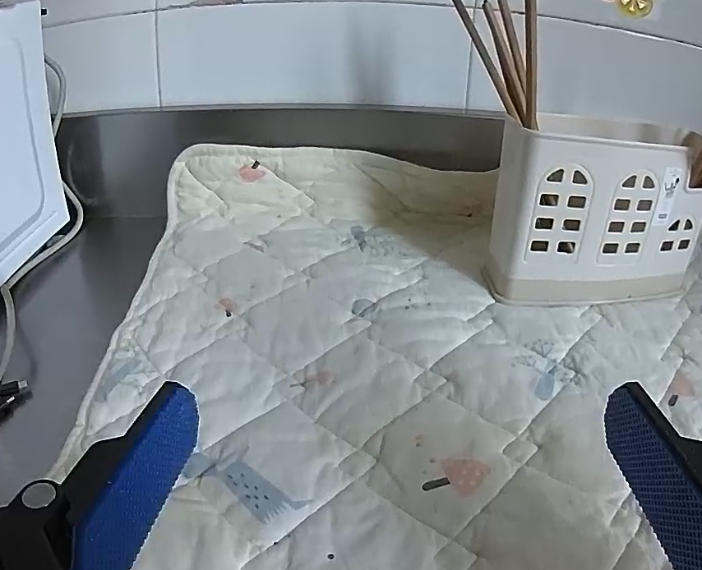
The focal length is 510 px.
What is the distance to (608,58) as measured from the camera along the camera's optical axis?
1.488 ft

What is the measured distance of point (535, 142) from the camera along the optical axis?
1.070 feet

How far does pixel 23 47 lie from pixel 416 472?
48.2cm

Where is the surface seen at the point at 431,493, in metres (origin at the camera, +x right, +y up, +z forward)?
(0.040, -0.110, 0.249)

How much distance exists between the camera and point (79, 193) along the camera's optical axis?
544mm

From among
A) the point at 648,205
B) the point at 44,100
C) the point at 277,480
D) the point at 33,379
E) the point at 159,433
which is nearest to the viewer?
the point at 159,433

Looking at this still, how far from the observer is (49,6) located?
0.44m

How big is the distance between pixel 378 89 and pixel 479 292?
0.777 feet

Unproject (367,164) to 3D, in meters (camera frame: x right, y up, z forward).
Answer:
(0.016, 0.120, 0.495)

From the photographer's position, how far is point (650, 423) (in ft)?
0.27

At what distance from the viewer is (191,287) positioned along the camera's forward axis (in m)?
0.41

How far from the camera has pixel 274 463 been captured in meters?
0.27

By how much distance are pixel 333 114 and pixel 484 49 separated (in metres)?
0.18

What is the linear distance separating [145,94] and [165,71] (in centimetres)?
3.5

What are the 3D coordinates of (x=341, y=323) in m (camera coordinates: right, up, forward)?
(-0.007, -0.028, 0.374)

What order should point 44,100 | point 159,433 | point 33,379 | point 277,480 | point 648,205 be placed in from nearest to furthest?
point 159,433
point 277,480
point 33,379
point 648,205
point 44,100

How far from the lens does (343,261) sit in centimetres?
44.8

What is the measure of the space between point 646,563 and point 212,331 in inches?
12.48

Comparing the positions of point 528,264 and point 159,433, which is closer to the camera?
point 159,433

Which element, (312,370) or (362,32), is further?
(362,32)

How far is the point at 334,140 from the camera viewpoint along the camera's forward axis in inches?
19.66

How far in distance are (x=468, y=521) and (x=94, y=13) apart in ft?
1.91
